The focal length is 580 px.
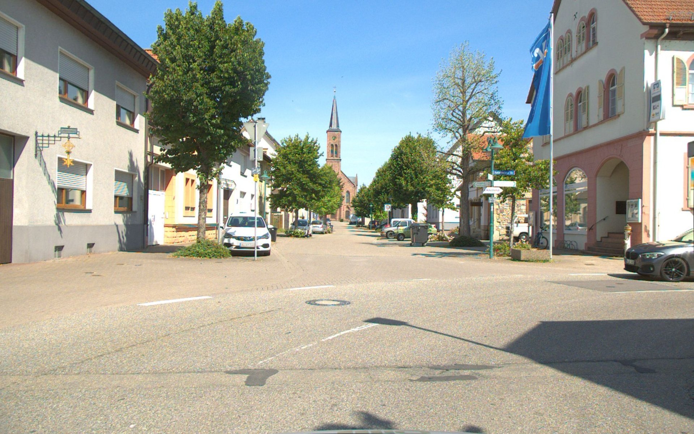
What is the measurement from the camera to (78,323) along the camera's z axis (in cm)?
780

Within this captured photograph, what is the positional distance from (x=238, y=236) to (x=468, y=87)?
1963 centimetres

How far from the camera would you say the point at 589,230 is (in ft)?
88.8

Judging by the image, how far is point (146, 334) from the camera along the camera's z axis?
7.19m

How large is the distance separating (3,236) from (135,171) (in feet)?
27.4

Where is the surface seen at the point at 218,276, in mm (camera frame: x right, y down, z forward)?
(-3181, 1423, 13847)

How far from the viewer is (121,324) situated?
7713mm

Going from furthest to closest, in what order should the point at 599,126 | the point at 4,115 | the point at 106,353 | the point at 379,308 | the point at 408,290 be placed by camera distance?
the point at 599,126 > the point at 4,115 > the point at 408,290 > the point at 379,308 > the point at 106,353

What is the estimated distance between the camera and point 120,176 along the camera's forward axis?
71.1 feet

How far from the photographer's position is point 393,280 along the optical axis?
45.6ft

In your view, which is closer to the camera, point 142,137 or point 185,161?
point 185,161

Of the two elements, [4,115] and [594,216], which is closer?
[4,115]

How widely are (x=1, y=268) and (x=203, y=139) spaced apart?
23.7 ft

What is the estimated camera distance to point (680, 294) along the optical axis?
39.0 ft

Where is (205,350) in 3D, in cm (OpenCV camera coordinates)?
(-162, 144, 643)

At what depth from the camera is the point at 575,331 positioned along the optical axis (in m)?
7.78

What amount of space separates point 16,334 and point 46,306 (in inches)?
77.8

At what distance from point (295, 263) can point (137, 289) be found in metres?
7.40

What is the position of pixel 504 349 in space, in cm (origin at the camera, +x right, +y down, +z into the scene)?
(174, 150, 671)

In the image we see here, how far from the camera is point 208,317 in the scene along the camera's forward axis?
8412 millimetres

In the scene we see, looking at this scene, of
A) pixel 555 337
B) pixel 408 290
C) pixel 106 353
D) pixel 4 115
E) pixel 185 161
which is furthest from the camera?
pixel 185 161

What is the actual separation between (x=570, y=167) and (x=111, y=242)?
21.7m

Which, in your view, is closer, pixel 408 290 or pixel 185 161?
pixel 408 290
